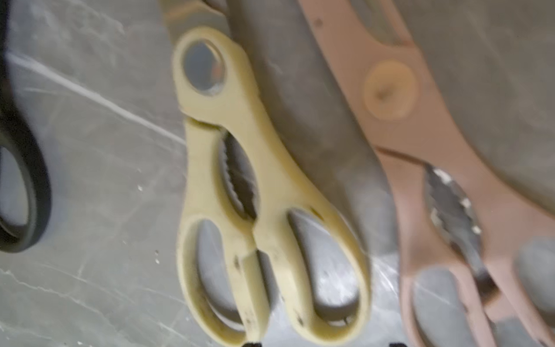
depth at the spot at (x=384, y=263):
120 millimetres
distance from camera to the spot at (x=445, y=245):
104 millimetres
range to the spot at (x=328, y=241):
127 millimetres
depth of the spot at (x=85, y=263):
170 millimetres
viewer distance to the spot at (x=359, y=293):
119 millimetres
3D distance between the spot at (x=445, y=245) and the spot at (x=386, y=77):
63 millimetres
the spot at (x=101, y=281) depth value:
172 millimetres
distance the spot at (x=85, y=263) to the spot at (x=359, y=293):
146 millimetres
